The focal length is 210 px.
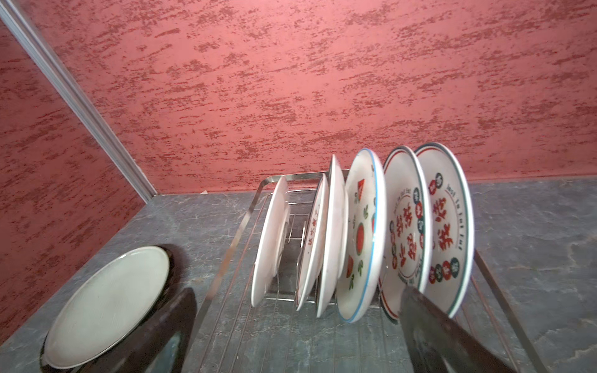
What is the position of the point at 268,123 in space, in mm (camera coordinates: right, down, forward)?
(-63, -128, 497)

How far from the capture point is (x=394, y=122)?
434mm

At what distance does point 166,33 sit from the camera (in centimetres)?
42.6

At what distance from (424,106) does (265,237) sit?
38.2 cm

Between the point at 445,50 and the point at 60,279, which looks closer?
the point at 445,50

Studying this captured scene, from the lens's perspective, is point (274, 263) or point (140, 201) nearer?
point (274, 263)

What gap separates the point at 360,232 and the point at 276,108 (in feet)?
1.03

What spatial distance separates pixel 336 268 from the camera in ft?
0.70

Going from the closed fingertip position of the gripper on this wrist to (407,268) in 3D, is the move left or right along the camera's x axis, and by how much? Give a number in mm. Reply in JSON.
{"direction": "right", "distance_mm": 138}

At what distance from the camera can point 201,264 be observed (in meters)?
0.45

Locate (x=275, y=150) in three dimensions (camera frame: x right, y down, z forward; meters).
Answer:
(-0.048, -0.074, 0.538)

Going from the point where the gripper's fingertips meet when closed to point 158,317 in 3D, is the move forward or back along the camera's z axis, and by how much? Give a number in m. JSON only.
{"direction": "back", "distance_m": 0.018}

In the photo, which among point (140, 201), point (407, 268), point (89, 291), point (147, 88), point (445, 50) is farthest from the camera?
point (140, 201)

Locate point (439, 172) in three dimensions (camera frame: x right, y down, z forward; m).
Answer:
(0.159, -0.009, 0.230)

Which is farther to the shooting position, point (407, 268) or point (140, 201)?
point (140, 201)

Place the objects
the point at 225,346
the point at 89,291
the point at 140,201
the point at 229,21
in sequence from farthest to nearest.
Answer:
the point at 140,201 > the point at 89,291 > the point at 229,21 > the point at 225,346

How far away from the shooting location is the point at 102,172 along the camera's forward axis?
629mm

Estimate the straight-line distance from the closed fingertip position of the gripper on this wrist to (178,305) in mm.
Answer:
48

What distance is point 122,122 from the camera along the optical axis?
0.60 metres

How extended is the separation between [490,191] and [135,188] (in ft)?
3.21

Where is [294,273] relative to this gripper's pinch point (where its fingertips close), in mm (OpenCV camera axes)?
(1, 106, 285)

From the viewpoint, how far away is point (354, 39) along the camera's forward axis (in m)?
0.36

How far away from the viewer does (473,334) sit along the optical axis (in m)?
0.26

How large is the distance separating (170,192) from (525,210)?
36.43 inches

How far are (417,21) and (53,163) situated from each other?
850 mm

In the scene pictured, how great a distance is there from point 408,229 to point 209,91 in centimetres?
47.3

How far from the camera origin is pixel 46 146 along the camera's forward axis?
1.699 ft
